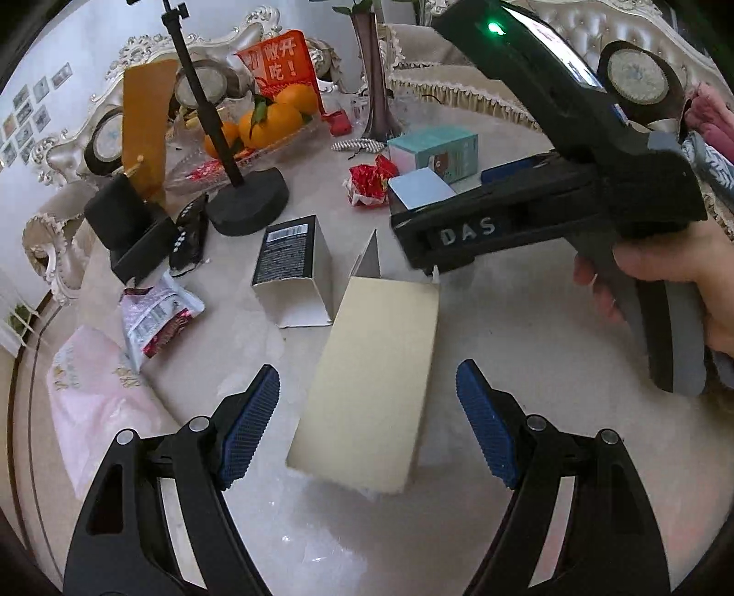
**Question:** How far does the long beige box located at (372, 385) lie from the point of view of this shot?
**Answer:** 10.5 centimeters

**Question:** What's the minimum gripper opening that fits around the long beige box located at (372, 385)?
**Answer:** 4.6 centimeters

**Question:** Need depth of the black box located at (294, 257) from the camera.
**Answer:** 16.8 centimeters

